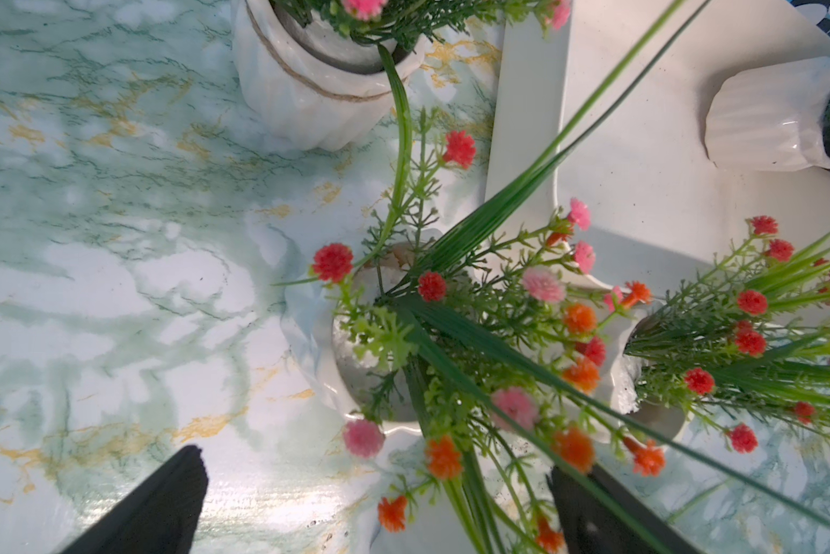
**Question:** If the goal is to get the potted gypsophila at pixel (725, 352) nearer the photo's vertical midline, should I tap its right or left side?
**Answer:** Right.

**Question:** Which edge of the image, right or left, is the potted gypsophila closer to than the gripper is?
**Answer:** Right.

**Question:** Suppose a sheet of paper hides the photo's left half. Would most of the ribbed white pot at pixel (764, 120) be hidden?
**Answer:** No.

